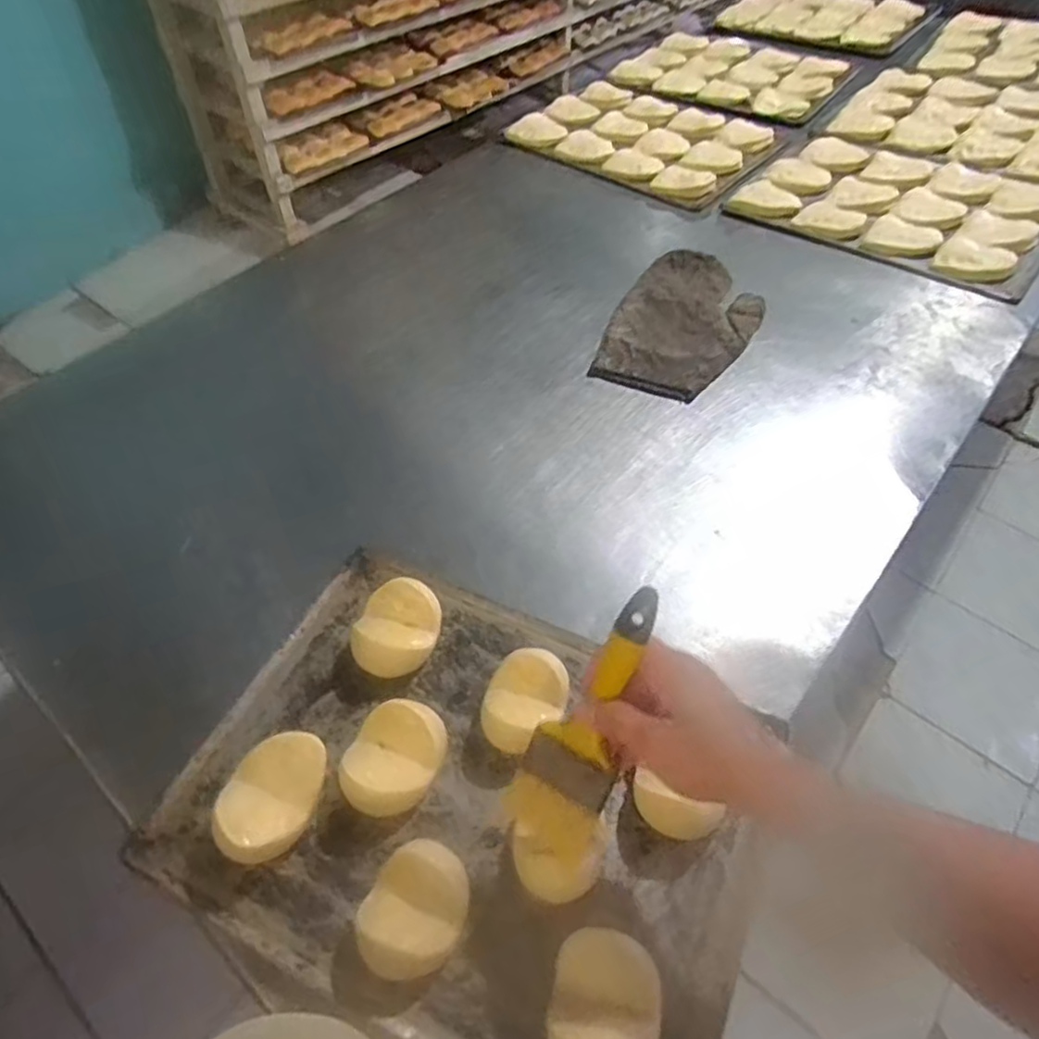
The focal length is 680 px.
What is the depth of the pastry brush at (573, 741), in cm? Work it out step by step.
Opposite edges: (639, 588), (520, 827)
Physical size parallel to the image plane: about 18.4 cm
Size in the image = sqrt((639 - 520)^2 + (827 - 588)^2) = 267 px
Distance from the camera = focal length * physical size / size in the image = 680 * 18.4 / 267 = 46.9 cm
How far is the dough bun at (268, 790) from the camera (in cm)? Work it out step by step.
Opposite edges: (314, 734), (232, 861)
Physical size parallel to the image plane: about 11.8 cm
Size in the image = sqrt((314 - 232)^2 + (861 - 734)^2) = 151 px
Distance from the camera = focal length * physical size / size in the image = 680 * 11.8 / 151 = 53.1 cm
